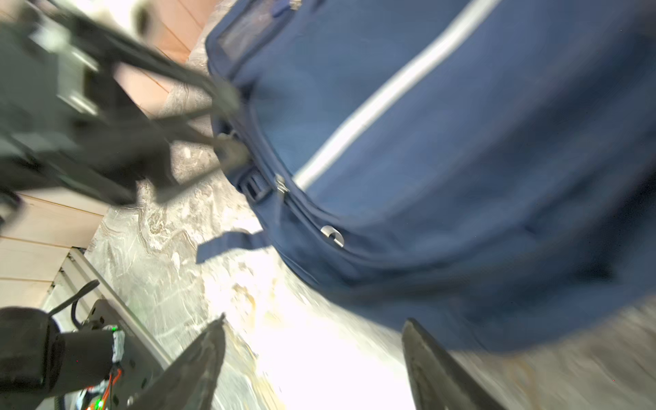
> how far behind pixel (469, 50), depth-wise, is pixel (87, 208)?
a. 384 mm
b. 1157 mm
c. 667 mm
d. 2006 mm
a
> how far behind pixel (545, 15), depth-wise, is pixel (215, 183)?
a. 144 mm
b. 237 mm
b
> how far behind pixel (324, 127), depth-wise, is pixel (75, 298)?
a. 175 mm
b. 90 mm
a
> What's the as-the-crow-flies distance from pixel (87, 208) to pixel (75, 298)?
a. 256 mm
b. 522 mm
a
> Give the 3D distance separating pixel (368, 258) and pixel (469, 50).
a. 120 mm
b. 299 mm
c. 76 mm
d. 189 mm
a
